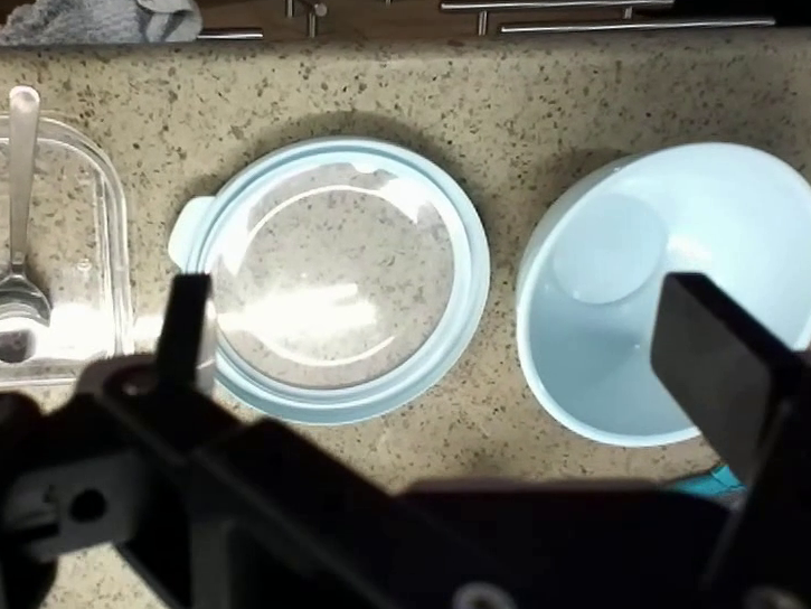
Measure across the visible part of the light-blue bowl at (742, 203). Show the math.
Actual size ≈ 18.2 cm
Edges: (533, 392), (802, 175)
Apparent size = sqrt((802 - 533)^2 + (392 - 175)^2) = 346 px
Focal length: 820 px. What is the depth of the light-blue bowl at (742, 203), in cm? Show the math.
Distance = focal length * actual size / apparent size = 820 * 18.2 / 346 = 43.1 cm
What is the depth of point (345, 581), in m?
0.075
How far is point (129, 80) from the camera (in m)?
0.445
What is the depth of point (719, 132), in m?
0.509
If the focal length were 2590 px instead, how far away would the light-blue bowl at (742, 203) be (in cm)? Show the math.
Distance = focal length * actual size / apparent size = 2590 * 18.2 / 346 = 136.2 cm
